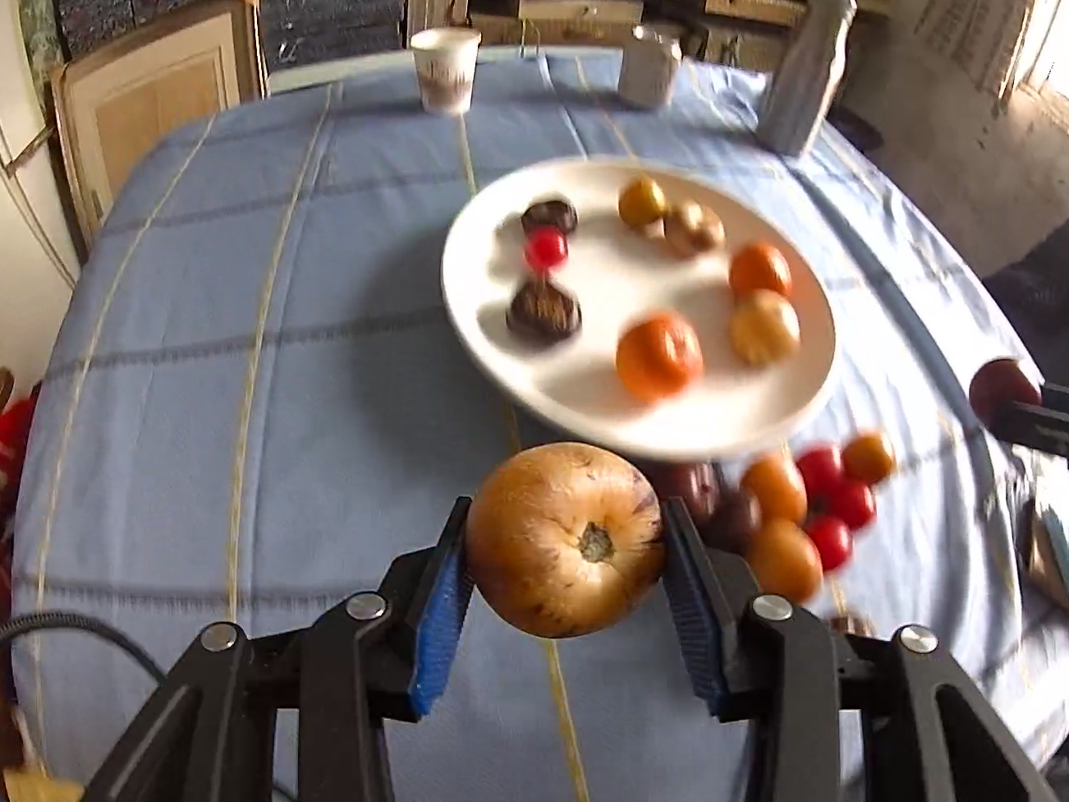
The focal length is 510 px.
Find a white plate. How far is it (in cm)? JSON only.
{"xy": [622, 277], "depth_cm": 33.7}
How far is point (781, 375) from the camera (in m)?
0.298
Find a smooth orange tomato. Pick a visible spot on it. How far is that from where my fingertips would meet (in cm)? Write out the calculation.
Where the fingertips would meet: at (566, 519), depth: about 13.1 cm
Smooth orange tomato: at (658, 355), depth: about 25.0 cm
Ahead = object depth - fingertip depth = 25.0 - 13.1 = 11.9 cm
Right of the fingertips: about 4.6 cm
Down from the fingertips: about -5.1 cm
Total distance = sqrt(ahead^2 + right^2 + down^2) = sqrt(11.9^2 + 4.6^2 + (-5.1)^2) = 13.7 cm
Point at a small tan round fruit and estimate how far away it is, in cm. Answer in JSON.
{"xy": [763, 322], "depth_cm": 28.3}
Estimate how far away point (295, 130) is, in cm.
44.3
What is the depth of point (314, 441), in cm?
25.3
